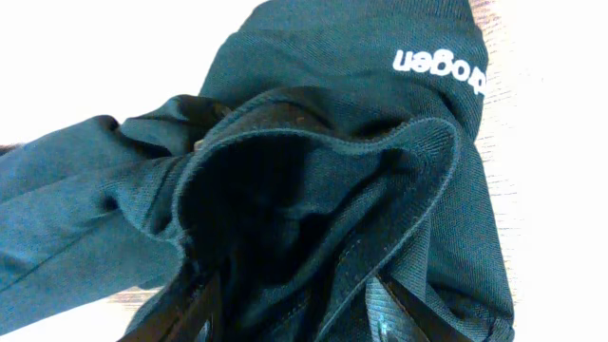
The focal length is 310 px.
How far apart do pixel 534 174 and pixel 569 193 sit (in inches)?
0.57

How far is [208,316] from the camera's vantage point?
3.11 inches

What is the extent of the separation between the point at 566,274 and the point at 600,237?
0.02m

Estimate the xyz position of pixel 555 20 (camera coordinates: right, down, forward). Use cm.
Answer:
(9.3, -5.5, 11.1)

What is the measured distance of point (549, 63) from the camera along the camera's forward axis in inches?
4.53

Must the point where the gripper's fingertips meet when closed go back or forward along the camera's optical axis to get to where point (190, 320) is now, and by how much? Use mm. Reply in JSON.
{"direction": "back", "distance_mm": 29}

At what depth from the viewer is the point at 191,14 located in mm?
168

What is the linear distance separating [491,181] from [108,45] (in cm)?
23.3

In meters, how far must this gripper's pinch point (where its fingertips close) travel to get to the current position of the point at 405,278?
0.03

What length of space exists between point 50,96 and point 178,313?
0.818 ft

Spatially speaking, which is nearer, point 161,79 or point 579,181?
point 579,181

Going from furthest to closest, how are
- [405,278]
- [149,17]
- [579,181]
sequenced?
[149,17] > [579,181] > [405,278]

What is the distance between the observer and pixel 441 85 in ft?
0.36

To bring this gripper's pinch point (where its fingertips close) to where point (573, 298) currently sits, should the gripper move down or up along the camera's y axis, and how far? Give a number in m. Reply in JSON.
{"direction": "down", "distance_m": 0.021}

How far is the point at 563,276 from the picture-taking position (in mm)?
131

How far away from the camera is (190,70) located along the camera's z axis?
17.7cm

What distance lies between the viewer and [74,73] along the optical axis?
21.5 centimetres

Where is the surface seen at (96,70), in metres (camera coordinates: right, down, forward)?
(-0.138, -0.067, 0.206)

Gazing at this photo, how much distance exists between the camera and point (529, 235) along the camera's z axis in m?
0.13

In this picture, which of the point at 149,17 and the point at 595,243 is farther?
the point at 149,17

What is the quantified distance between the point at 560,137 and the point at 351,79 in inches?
3.33

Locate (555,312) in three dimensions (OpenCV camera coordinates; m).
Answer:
(0.113, 0.063, 0.136)

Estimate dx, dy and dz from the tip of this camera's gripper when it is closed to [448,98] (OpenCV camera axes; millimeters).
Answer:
(54, -61, 17)

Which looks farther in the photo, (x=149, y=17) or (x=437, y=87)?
(x=149, y=17)

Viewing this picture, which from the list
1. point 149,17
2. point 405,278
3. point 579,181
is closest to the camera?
point 405,278

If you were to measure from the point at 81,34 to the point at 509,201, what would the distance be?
268 millimetres

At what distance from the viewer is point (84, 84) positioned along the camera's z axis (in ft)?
0.70
